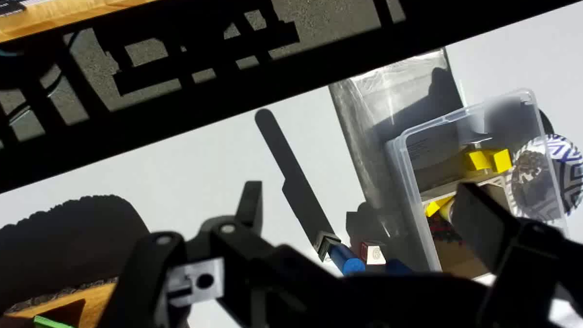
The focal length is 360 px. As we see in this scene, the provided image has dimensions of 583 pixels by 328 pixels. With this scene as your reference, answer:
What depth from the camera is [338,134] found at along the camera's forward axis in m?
0.547

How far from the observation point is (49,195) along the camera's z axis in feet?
1.600

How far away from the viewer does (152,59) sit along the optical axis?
3.633ft

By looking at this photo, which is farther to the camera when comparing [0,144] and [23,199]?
[0,144]

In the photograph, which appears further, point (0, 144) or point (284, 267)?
point (0, 144)

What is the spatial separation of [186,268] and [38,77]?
1.228 m

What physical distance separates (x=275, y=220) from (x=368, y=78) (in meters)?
0.259

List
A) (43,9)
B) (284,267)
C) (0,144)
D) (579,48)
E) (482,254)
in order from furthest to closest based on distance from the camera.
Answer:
1. (0,144)
2. (579,48)
3. (43,9)
4. (482,254)
5. (284,267)

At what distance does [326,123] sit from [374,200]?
0.480 ft

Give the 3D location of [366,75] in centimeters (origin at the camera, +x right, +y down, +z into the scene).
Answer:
(11.5, -13.6, 54.5)

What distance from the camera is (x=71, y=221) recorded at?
495 millimetres

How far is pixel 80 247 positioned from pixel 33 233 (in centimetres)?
6.2

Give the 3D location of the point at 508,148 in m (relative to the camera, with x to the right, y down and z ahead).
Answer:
(0.334, -0.023, 0.550)

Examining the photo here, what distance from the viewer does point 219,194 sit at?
1.722 feet

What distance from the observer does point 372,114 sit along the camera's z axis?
0.552 meters

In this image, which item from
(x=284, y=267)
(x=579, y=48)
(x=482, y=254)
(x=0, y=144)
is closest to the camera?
(x=284, y=267)

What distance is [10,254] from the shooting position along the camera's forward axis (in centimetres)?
48.6

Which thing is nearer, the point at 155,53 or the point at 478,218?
the point at 478,218

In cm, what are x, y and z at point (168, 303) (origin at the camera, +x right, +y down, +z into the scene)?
(-3.3, 3.7, 9.5)

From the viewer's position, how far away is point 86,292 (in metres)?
0.464

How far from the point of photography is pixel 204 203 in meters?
0.523

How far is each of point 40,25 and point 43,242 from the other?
29.4 cm

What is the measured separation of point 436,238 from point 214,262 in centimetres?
52.8
